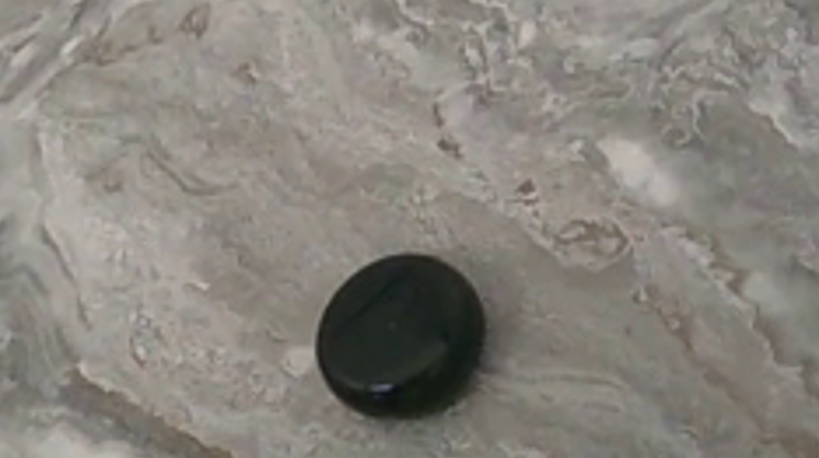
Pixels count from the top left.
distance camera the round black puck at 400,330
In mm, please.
378 mm
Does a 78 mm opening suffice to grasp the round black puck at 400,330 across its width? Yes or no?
yes
